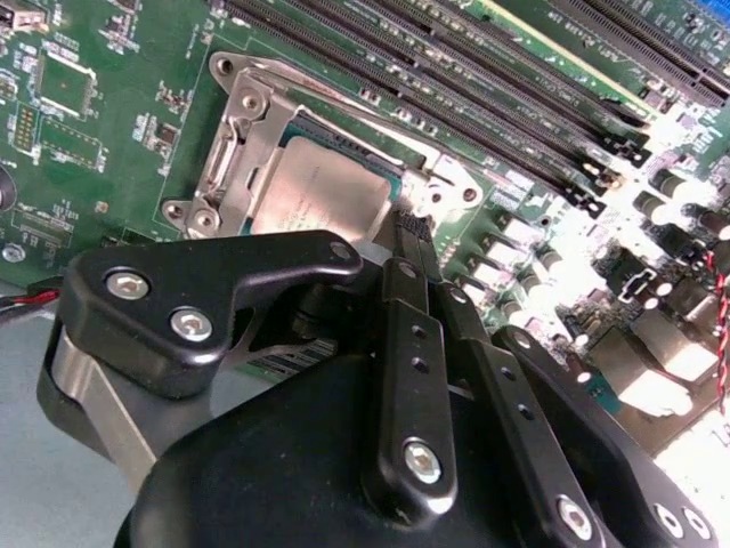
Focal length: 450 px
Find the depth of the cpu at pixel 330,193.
The cpu at pixel 330,193 is at a depth of 15.5 centimetres.

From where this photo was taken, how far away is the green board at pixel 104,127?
From where the picture was taken, the green board at pixel 104,127 is about 15.2 centimetres away.

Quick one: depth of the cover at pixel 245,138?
Along the camera's viewing axis, the cover at pixel 245,138 is 15.2 centimetres out.

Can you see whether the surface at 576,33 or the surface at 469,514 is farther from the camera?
Checking the surface at 576,33 against the surface at 469,514, the farther from the camera turns out to be the surface at 576,33.

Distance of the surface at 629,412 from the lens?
In camera coordinates, the surface at 629,412 has a depth of 19.8 centimetres.

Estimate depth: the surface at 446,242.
From the lens, the surface at 446,242 is about 17.4 centimetres away.

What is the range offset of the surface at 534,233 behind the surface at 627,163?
Seen from the camera, the surface at 534,233 lies further off than the surface at 627,163 by about 2.6 centimetres.

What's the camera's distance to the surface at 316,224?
In camera coordinates, the surface at 316,224 has a depth of 16.1 centimetres.

